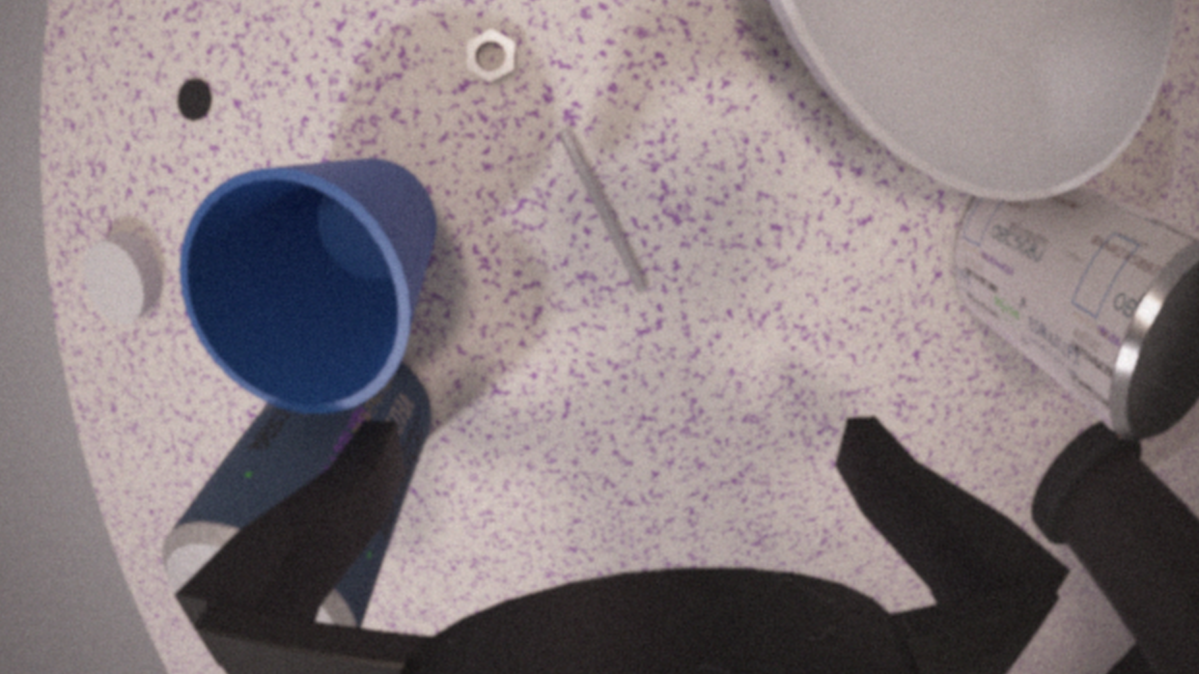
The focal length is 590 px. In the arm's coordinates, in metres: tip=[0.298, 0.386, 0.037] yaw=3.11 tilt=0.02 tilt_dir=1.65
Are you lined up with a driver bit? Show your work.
Driver bit: at (603, 209)
Where the gripper would land: (605, 273)
Offset right in the picture ≈ -0.001 m
Offset up in the picture ≈ 0.026 m
Picture right, in the arm's axes = (cos(yaw), sin(yaw)) = (cos(3.11), sin(3.11)) = (-1.000, 0.032)
Picture up, in the arm's axes = (-sin(yaw), cos(yaw)) = (-0.032, -1.000)
Move = offset right · picture right + offset up · picture up = -0.001 · (-1.000, 0.032) + 0.026 · (-0.032, -1.000) = (0.000, -0.026) m
Goal = tip + move = (0.298, 0.386) + (0.000, -0.026) = (0.298, 0.360) m
Length of the move = √(0.000² + (-0.026)²) = 0.026 m
Lined up (within 0.02 m)? 0.026 ≥ 0.02, so no
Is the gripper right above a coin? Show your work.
Coin: at (194, 99)
Where the gripper would land: (605, 273)
Offset right in the picture ≈ -0.166 m
Offset up in the picture ≈ 0.079 m
Picture right, in the arm's axes = (cos(yaw), sin(yaw)) = (cos(3.11), sin(3.11)) = (-1.000, 0.032)
Picture up, in the arm's axes = (-sin(yaw), cos(yaw)) = (-0.032, -1.000)
Move = offset right · picture right + offset up · picture up = -0.166 · (-1.000, 0.032) + 0.079 · (-0.032, -1.000) = (0.163, -0.084) m
Goal = tip + move = (0.298, 0.386) + (0.163, -0.084) = (0.461, 0.302) m
Length of the move = √(0.163² + (-0.084)²) = 0.183 m
Lined up (within 0.02 m)? 0.183 ≥ 0.02, so no
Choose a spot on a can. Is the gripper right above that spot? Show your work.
Can: at (1101, 300)
Where the gripper would land: (605, 273)
Offset right in the picture ≈ 0.152 m
Offset up in the picture ≈ 0.026 m, ignoring height (the point only appears below the landing spot because of the viewpoint)
Picture right, in the arm's axes = (cos(yaw), sin(yaw)) = (cos(3.11), sin(3.11)) = (-1.000, 0.032)
Picture up, in the arm's axes = (-sin(yaw), cos(yaw)) = (-0.032, -1.000)
Move = offset right · picture right + offset up · picture up = 0.152 · (-1.000, 0.032) + 0.026 · (-0.032, -1.000) = (-0.153, -0.021) m
Goal = tip + move = (0.298, 0.386) + (-0.153, -0.021) = (0.145, 0.365) m
Length of the move = √((-0.153)² + (-0.021)²) = 0.154 m
Lined up (within 0.02 m)? 0.154 ≥ 0.02, so no
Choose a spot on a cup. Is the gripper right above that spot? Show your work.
Cup: at (307, 279)
Where the gripper would land: (605, 273)
Offset right in the picture ≈ -0.110 m
Offset up in the picture ≈ 0.008 m
Picture right, in the arm's axes = (cos(yaw), sin(yaw)) = (cos(3.11), sin(3.11)) = (-1.000, 0.032)
Picture up, in the arm's axes = (-sin(yaw), cos(yaw)) = (-0.032, -1.000)
Move = offset right · picture right + offset up · picture up = -0.110 · (-1.000, 0.032) + 0.008 · (-0.032, -1.000) = (0.110, -0.012) m
Goal = tip + move = (0.298, 0.386) + (0.110, -0.012) = (0.408, 0.374) m
Length of the move = √(0.110² + (-0.012)²) = 0.111 m
Lined up (within 0.02 m)? 0.111 ≥ 0.02, so no
